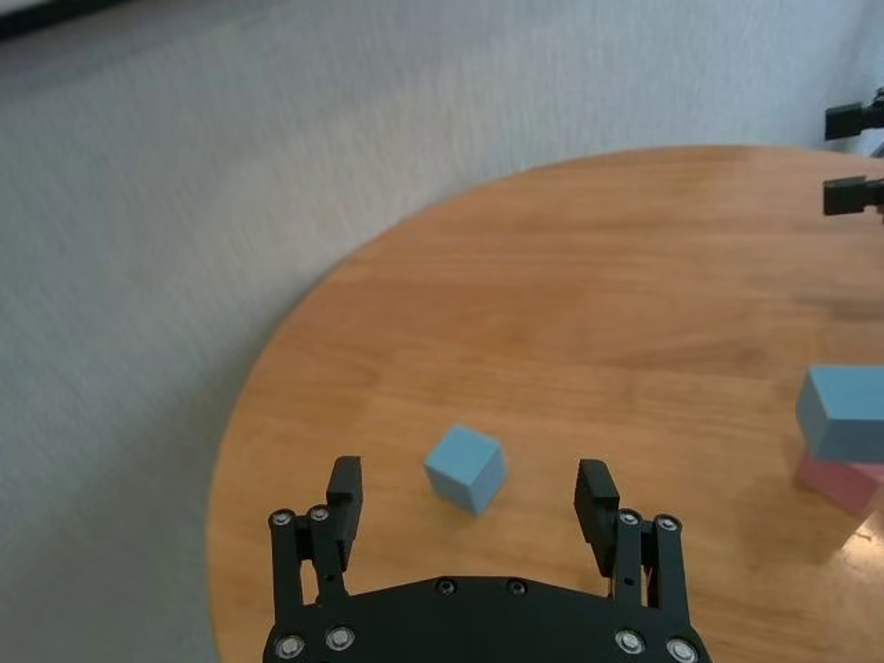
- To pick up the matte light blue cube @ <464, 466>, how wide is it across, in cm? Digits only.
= 4.1
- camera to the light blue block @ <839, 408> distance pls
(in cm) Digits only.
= 22.2
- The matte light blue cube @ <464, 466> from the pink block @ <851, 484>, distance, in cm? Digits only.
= 17.5
